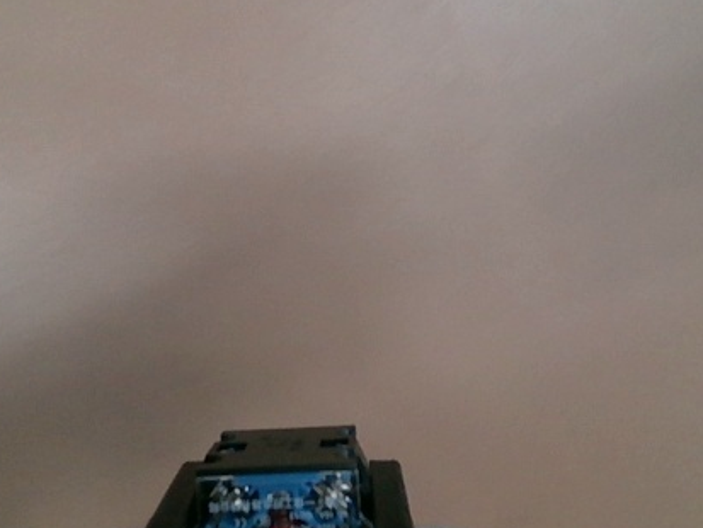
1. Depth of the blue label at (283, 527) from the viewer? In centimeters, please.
13.2 centimeters
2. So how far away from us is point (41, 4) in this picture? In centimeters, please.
34.6 centimeters
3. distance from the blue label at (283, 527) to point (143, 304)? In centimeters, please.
27.7 centimeters
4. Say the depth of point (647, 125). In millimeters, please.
372 millimeters
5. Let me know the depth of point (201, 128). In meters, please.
0.364 meters
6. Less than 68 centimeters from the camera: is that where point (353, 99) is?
yes
